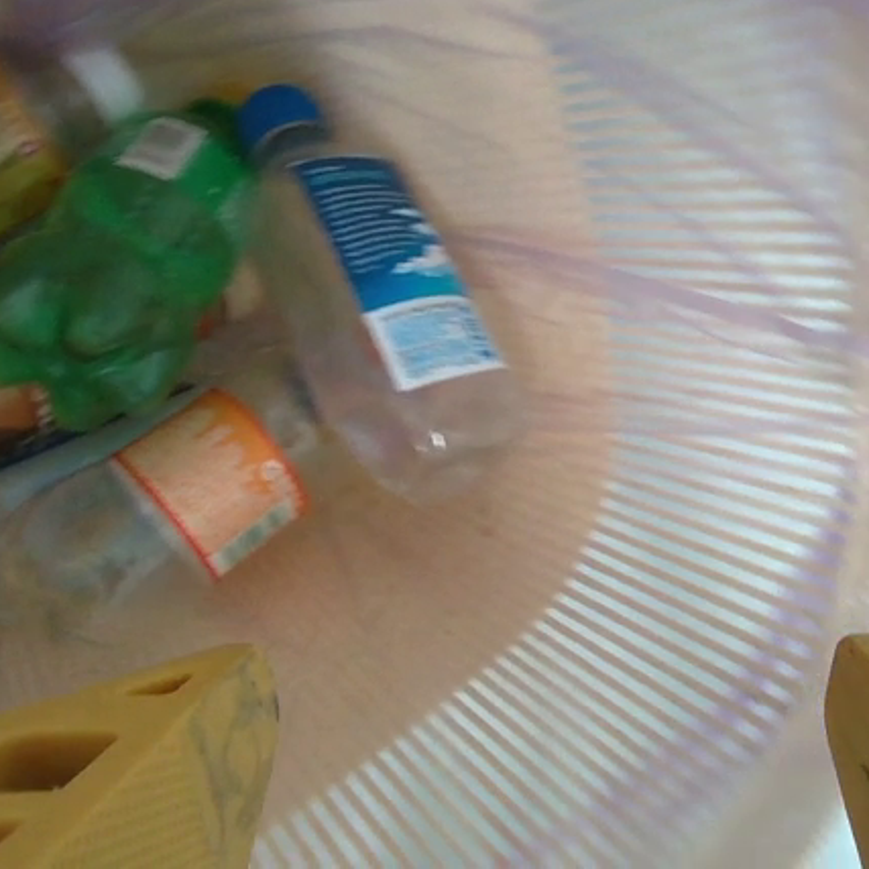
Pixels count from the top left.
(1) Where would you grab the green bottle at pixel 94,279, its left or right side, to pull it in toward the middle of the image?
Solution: right
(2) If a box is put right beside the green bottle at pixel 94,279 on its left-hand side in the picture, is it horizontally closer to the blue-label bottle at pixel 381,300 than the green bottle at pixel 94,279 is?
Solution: no
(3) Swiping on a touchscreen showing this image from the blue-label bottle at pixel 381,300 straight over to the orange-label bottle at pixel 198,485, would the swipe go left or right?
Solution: left
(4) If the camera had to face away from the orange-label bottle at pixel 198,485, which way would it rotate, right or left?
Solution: right
